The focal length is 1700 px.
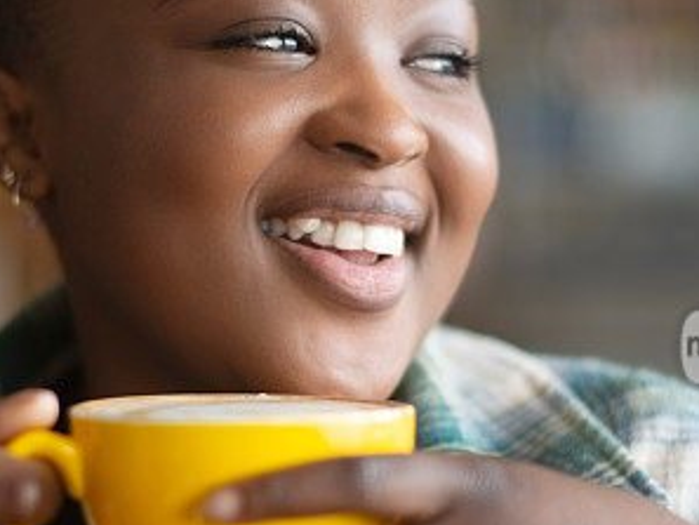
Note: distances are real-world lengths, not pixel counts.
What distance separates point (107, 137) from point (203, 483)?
40cm

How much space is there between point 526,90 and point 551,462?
14.1 feet

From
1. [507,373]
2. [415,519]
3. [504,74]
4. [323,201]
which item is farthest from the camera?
[504,74]

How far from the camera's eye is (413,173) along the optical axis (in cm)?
99

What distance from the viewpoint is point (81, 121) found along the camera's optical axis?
1046 mm

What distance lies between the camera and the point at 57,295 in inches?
48.7

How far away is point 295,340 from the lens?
96 cm

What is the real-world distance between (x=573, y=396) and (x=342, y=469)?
0.47 meters

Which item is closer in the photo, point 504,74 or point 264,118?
point 264,118

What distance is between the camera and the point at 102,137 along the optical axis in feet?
3.35

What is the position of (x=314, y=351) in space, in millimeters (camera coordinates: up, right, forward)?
(-51, -20, 961)

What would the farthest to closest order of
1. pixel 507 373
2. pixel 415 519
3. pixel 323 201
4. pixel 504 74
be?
pixel 504 74 > pixel 507 373 > pixel 323 201 > pixel 415 519

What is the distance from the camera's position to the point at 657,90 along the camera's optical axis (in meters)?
5.29

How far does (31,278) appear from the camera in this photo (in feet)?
14.5

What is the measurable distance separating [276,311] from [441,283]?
115 mm

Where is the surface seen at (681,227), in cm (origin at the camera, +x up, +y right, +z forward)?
(11, 101, 527)

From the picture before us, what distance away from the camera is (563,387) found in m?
1.11

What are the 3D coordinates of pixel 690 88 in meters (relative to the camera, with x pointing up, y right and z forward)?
(0.53, 1.04, 5.30)

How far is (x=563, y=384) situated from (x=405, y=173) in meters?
0.23

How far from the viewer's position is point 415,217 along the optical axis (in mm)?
994

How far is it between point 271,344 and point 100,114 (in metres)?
0.18

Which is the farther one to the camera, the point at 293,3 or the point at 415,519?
the point at 293,3

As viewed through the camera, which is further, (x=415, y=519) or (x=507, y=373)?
(x=507, y=373)
